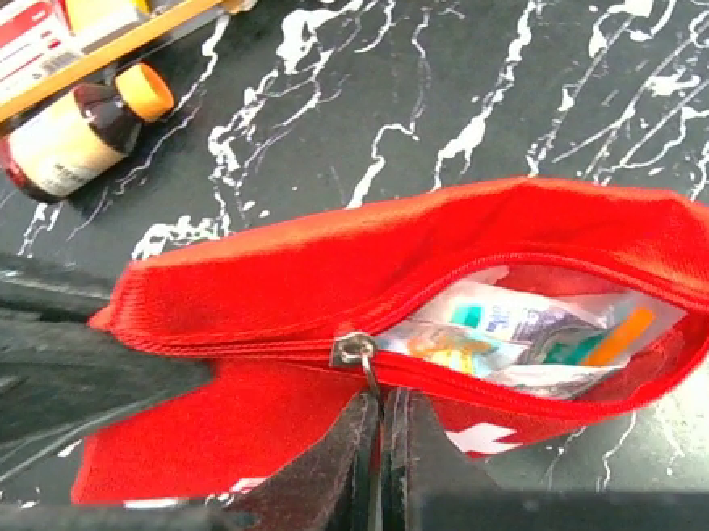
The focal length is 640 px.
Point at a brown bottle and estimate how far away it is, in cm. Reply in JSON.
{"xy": [84, 133], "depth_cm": 35.1}
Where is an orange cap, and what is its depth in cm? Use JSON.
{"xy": [141, 87], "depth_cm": 35.3}
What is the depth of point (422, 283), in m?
0.131
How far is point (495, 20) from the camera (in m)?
0.334
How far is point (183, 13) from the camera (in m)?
0.359
